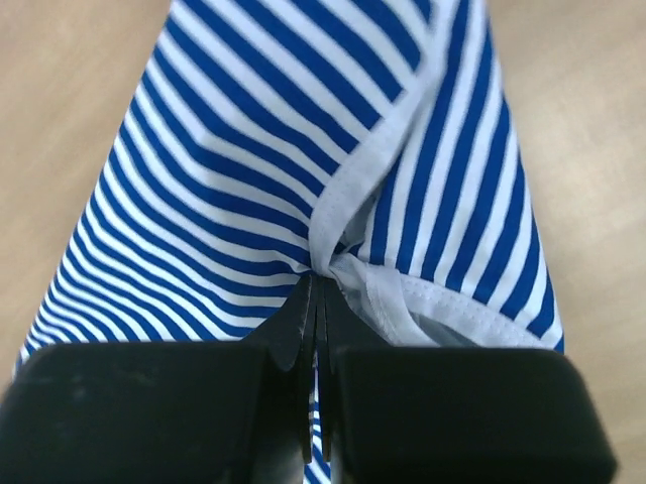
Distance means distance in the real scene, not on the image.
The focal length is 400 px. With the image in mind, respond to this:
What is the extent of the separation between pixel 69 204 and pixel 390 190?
141mm

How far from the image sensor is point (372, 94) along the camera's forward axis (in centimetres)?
11.9

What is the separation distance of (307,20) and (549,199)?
95 millimetres

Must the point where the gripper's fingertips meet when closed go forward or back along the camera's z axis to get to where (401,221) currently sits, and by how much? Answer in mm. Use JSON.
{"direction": "back", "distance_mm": 20}

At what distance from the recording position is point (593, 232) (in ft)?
0.422

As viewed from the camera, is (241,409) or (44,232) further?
(44,232)

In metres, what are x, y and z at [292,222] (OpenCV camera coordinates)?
(-0.012, -0.007, 0.141)

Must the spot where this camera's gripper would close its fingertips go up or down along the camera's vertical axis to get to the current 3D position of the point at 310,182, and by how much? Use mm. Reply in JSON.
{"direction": "up", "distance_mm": 38}

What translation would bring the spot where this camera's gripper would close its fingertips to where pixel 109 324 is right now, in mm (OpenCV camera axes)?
(-99, 21, 37)

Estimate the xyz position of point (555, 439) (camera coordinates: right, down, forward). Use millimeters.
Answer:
(18, 15, 30)

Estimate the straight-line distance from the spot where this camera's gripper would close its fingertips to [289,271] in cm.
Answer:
1.2

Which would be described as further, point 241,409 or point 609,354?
point 609,354

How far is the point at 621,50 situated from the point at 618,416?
0.127 m

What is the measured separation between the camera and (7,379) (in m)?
0.217

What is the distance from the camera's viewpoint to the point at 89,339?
19.3cm

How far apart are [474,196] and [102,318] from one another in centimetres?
17.2

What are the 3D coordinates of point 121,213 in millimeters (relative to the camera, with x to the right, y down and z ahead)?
(-81, -11, 156)

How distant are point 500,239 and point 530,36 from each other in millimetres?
61

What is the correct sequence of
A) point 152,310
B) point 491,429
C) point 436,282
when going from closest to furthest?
point 491,429 → point 436,282 → point 152,310

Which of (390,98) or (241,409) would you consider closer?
(241,409)

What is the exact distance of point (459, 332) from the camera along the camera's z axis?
0.435ft

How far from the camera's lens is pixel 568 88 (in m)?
0.118

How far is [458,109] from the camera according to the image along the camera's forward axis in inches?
4.62

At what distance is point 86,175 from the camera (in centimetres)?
16.6

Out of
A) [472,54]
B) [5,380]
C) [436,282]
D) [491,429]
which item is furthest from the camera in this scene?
[5,380]

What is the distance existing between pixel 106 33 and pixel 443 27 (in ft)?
0.399

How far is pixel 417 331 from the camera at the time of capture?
0.132 meters
